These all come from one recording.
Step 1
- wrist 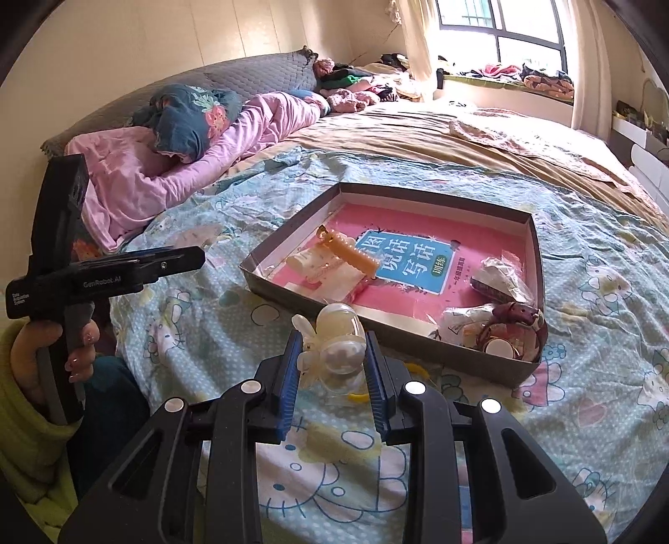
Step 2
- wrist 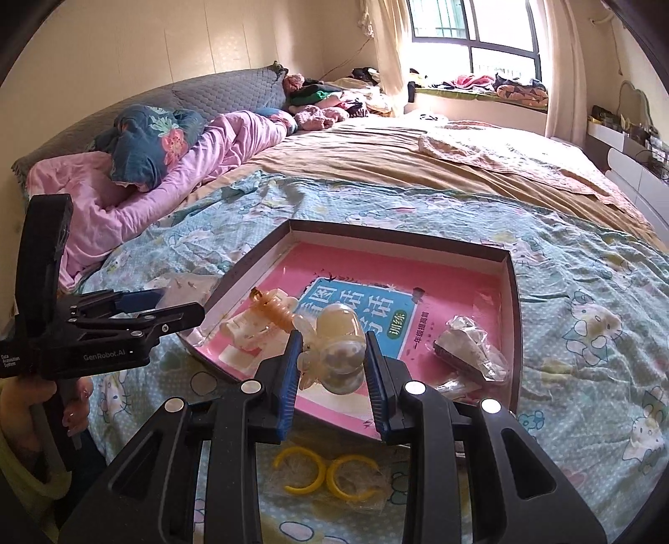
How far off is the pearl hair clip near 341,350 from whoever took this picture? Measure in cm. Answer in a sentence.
The pearl hair clip near 341,350 sits about 11 centimeters away.
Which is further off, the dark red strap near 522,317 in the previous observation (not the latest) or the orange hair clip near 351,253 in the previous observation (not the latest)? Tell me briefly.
Probably the orange hair clip.
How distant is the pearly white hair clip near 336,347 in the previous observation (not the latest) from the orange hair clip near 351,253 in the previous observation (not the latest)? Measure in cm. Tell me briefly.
Somewhere around 15 centimeters.
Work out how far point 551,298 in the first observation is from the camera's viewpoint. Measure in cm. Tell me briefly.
Somewhere near 20 centimeters.
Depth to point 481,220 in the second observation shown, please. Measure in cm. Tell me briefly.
Maybe 37 centimeters.
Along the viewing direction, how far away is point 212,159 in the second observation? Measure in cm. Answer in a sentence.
I'd say 80 centimeters.
